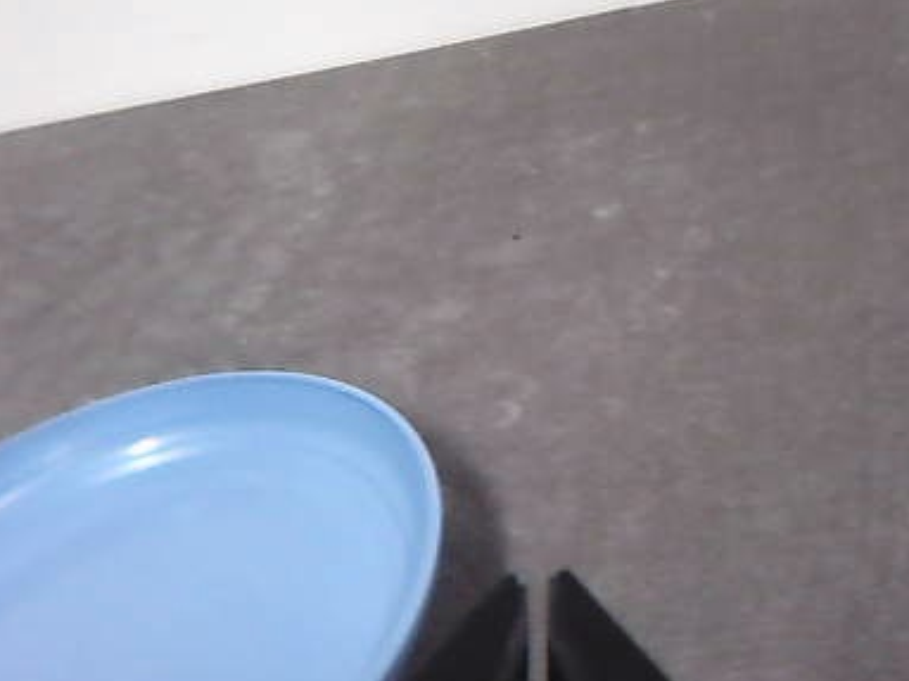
Prompt: From the wrist cam's point of view, where is the blue plate seen at [86, 651] relative to the gripper's aim, horizontally and vertically?
Response: Shift 12.6 centimetres left and 11.6 centimetres down.

Prompt: How far ahead of your fingertips is the blue plate seen at [86, 651], counting only the way the gripper faces?
Response: Around 14.9 centimetres to go.

